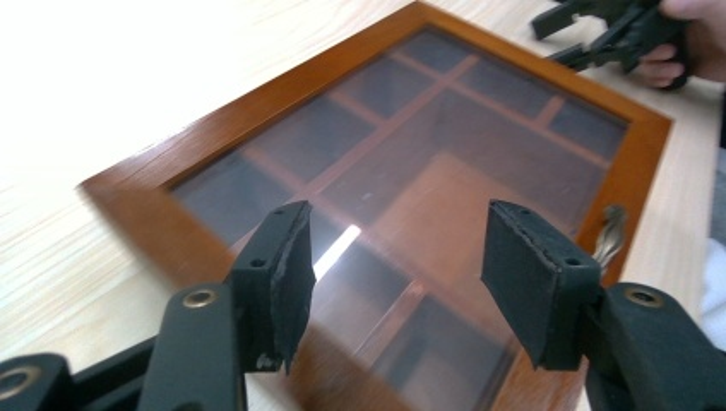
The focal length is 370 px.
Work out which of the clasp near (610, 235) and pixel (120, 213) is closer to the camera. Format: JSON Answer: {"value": "pixel (120, 213)"}
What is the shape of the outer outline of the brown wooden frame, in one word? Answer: Rectangular
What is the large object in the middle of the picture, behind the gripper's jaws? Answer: A wooden box with a clear lid
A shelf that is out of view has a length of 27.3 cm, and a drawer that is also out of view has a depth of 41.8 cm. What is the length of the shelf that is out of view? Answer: 27.3 cm
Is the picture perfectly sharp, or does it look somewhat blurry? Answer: The picture looks somewhat blurry.
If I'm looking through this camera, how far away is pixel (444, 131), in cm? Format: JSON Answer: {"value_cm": 21.7}
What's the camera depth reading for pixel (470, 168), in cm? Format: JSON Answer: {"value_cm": 20.2}
